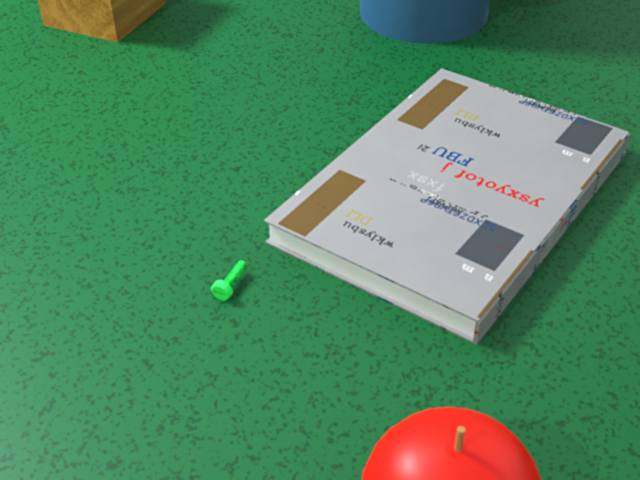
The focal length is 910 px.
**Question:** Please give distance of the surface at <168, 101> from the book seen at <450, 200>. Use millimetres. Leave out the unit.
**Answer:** 195

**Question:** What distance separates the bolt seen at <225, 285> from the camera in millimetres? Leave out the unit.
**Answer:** 417

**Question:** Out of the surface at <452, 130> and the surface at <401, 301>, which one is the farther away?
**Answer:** surface at <452, 130>

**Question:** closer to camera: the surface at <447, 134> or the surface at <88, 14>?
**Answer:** surface at <447, 134>

